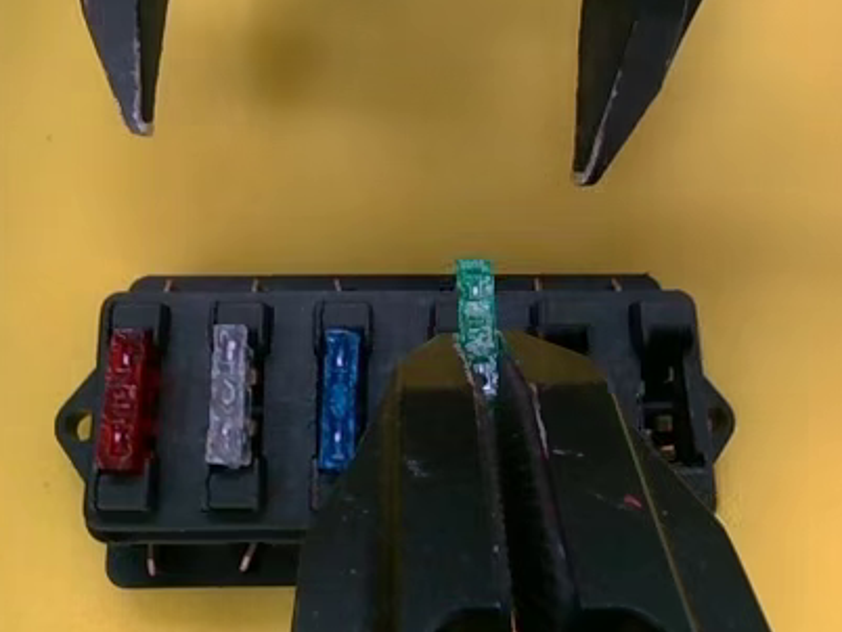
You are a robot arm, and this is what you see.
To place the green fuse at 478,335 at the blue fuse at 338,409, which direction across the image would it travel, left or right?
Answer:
Left.
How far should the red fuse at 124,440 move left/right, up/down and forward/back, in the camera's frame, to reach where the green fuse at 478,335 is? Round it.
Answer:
5 cm to the right, 2 cm up and 1 cm back.
